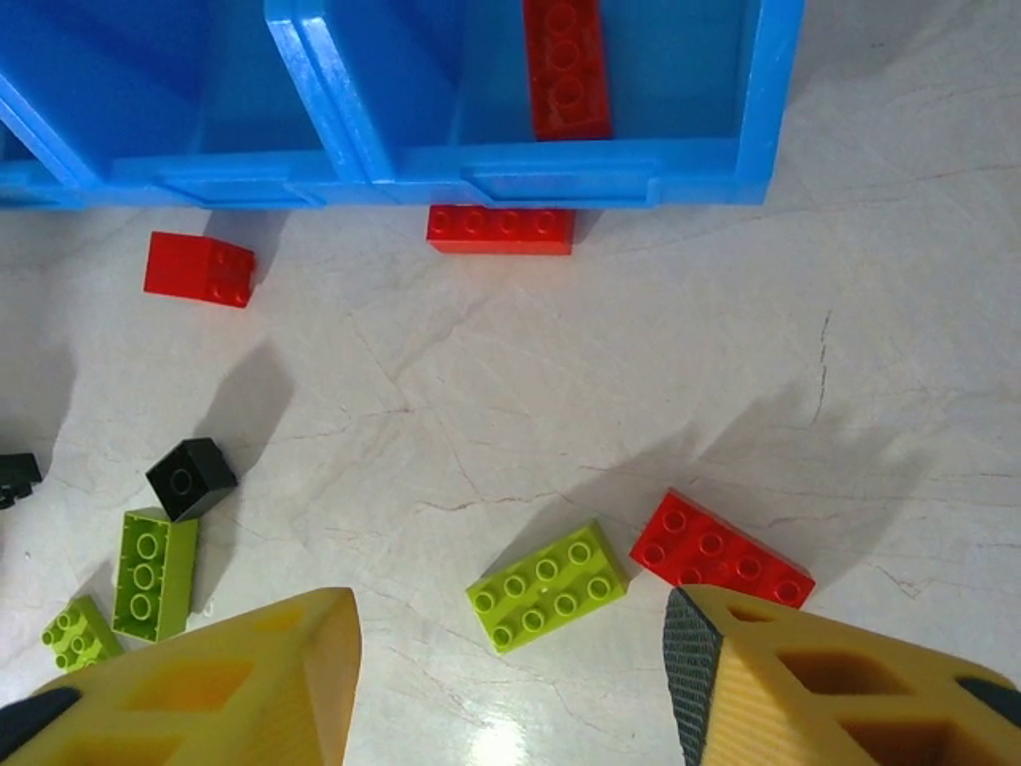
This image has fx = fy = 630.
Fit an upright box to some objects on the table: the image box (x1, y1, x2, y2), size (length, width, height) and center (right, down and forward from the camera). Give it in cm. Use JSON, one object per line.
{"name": "black toy brick", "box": [147, 439, 238, 522], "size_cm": [3.6, 3.5, 2.4], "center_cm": [-16.2, 5.1, 32.5]}

